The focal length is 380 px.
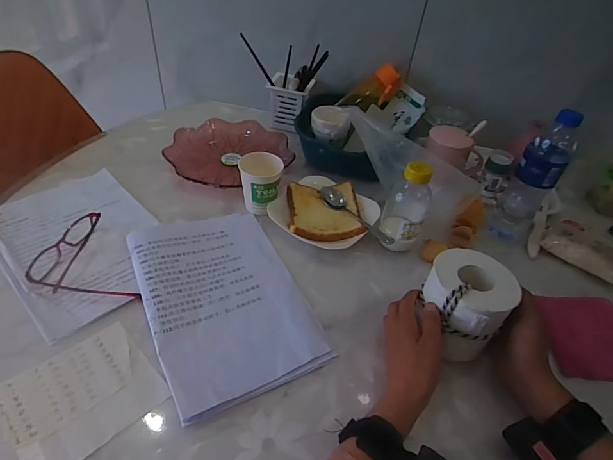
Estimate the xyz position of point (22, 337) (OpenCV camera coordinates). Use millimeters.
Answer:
(-332, 125, 442)

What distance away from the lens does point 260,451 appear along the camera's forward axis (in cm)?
38.2

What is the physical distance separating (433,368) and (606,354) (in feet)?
0.856

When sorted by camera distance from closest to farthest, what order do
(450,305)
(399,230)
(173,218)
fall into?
(450,305)
(399,230)
(173,218)

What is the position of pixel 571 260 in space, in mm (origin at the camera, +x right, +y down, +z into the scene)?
(402, 46, 574)

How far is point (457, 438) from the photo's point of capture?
410 millimetres

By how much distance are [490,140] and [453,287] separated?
0.499m

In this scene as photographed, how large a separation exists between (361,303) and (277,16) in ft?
2.163

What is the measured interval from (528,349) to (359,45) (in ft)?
2.161

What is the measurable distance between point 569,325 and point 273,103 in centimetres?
66.2

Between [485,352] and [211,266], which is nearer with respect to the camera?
[485,352]

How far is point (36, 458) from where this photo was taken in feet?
1.168

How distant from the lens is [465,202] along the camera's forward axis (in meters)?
0.579

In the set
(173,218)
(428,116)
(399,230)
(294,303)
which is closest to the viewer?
(294,303)

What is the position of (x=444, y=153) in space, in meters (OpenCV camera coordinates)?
(0.244, -0.135, 0.670)

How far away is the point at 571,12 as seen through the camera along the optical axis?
0.634 m

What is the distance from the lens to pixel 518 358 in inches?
16.55

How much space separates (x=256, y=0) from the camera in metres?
0.818

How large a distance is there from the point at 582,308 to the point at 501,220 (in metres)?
0.169

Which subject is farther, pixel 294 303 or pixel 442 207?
pixel 442 207

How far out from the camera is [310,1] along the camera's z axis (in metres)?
0.801

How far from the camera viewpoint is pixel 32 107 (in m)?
0.710

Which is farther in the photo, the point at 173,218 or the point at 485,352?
the point at 173,218
